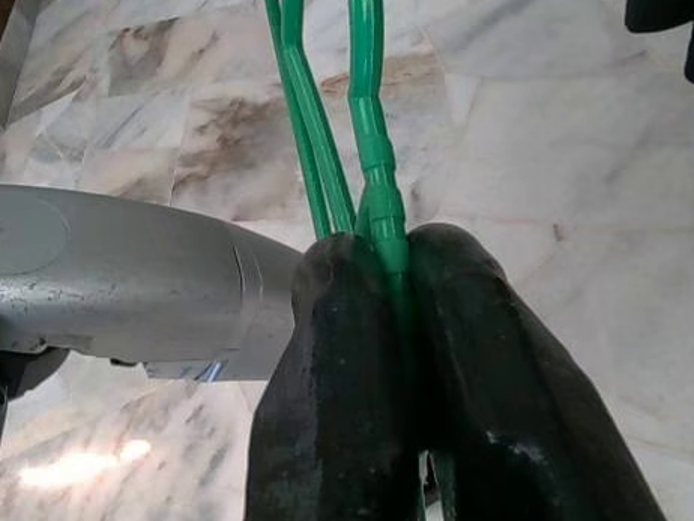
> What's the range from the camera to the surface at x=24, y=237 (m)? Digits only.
0.246
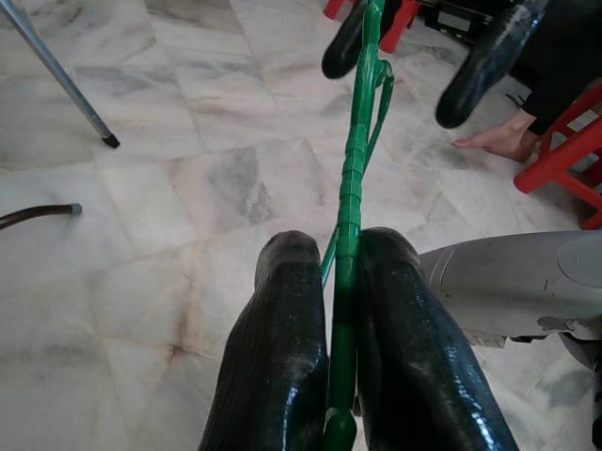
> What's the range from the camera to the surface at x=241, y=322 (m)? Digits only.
0.067
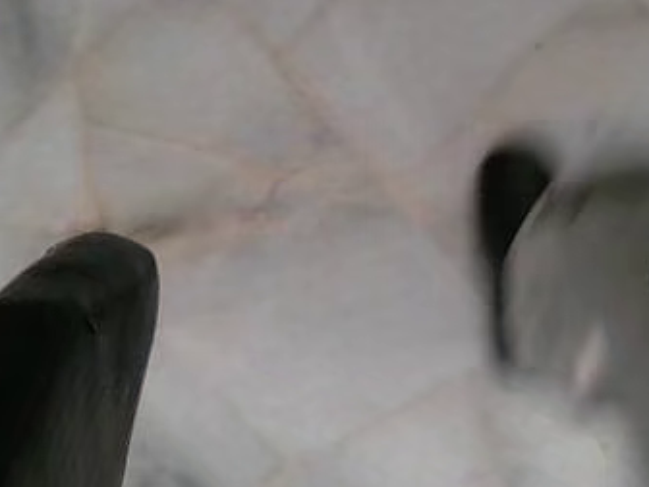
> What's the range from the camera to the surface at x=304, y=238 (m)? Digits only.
0.662
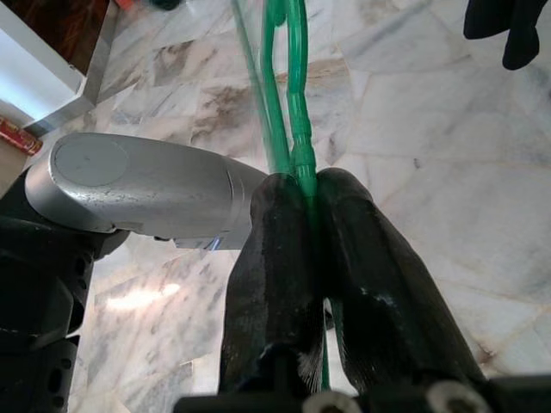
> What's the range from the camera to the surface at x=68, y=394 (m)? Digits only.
0.199
